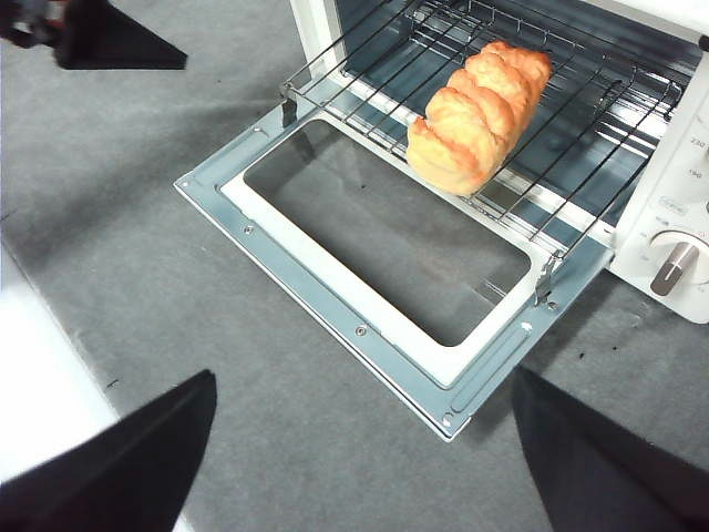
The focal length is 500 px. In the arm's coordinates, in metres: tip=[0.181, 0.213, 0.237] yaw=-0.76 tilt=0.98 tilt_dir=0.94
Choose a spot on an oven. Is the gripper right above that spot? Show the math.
Oven: at (439, 285)
Spot straight below the gripper: (426, 516)
Gap right in the picture ≈ 0.021 m
Gap up in the picture ≈ 0.154 m
Picture right, in the arm's axes = (cos(yaw), sin(yaw)) = (cos(-0.76), sin(-0.76)) = (0.725, -0.689)
Picture up, in the arm's axes = (-sin(yaw), cos(yaw)) = (0.689, 0.725)
Move = gap right × picture right + gap up × picture up = 0.021 × (0.725, -0.689) + 0.154 × (0.689, 0.725) = (0.121, 0.097) m
Target = tip + move = (0.181, 0.213) + (0.121, 0.097) = (0.302, 0.310) m
Distance to move = √(0.121² + 0.097²) = 0.155 m
Lined up (within 0.02 m)? 0.155 ≥ 0.02, so no
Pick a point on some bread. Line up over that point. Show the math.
Bread: at (479, 115)
Spot straight below the gripper: (426, 516)
Gap right in the picture ≈ 0.052 m
Gap up in the picture ≈ 0.192 m
Picture right, in the arm's axes = (cos(yaw), sin(yaw)) = (cos(-0.76), sin(-0.76)) = (0.725, -0.689)
Picture up, in the arm's axes = (-sin(yaw), cos(yaw)) = (0.689, 0.725)
Move = gap right × picture right + gap up × picture up = 0.052 × (0.725, -0.689) + 0.192 × (0.689, 0.725) = (0.170, 0.103) m
Target = tip + move = (0.181, 0.213) + (0.170, 0.103) = (0.351, 0.316) m
Distance to move = √(0.170² + 0.103²) = 0.199 m
Lined up already (within 0.02 m)? 0.199 ≥ 0.02, so no
